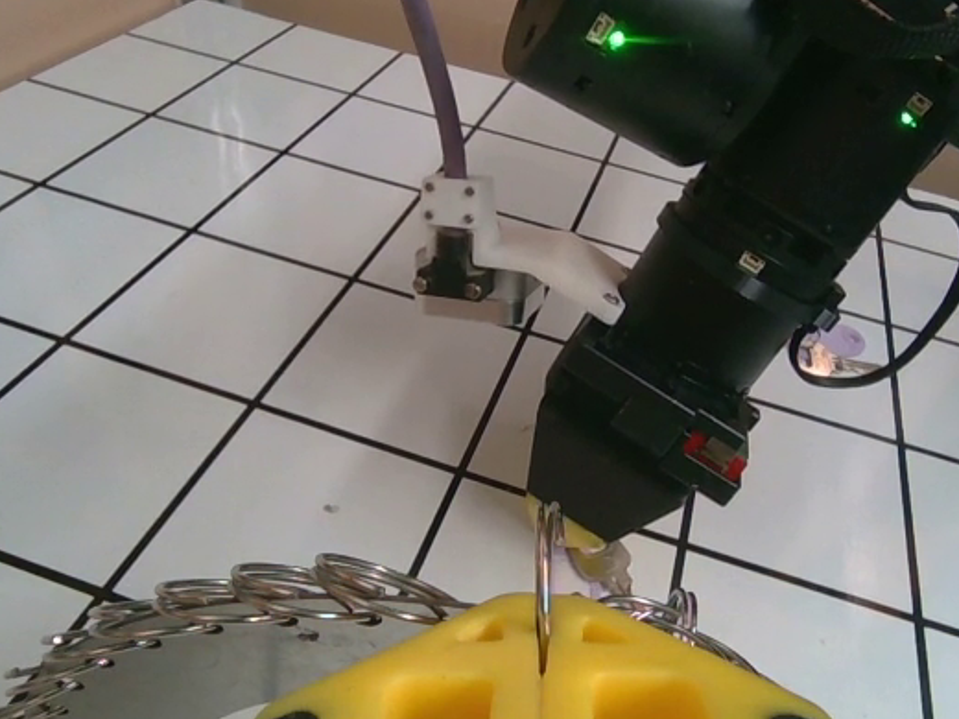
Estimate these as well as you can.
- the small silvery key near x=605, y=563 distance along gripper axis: 15.4cm
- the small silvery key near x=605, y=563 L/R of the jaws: right
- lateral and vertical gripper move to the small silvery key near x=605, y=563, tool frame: 2.6cm to the right and 12.4cm down
